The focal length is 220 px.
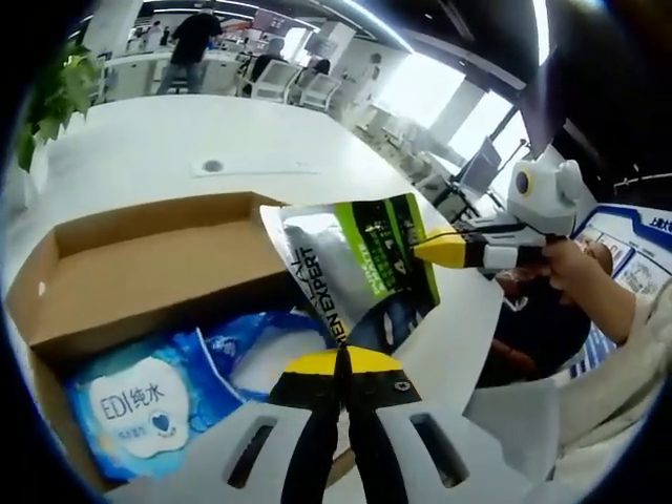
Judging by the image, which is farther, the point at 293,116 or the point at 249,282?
the point at 293,116

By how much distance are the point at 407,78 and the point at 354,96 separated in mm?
2443

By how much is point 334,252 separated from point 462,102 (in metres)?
5.292

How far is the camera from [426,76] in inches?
145.48

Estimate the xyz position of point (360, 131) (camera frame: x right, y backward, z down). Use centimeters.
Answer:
(35.7, -425.1, -252.7)

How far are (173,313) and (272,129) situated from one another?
2.034 ft

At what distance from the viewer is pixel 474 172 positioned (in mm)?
744

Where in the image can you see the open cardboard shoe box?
[147,247]

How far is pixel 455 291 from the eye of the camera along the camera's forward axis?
1.504 feet

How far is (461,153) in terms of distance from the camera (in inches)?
152.15

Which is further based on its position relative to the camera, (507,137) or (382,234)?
(507,137)

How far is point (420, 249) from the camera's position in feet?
0.631

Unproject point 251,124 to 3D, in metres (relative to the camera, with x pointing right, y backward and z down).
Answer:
(-0.275, -0.543, -0.375)

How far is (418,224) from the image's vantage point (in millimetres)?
199

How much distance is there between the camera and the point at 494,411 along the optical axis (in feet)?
0.744

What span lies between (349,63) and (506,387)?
20.272 feet

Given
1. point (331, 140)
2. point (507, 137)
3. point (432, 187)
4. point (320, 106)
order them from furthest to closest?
point (507, 137) > point (320, 106) > point (432, 187) > point (331, 140)

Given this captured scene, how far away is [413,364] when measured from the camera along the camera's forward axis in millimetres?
278
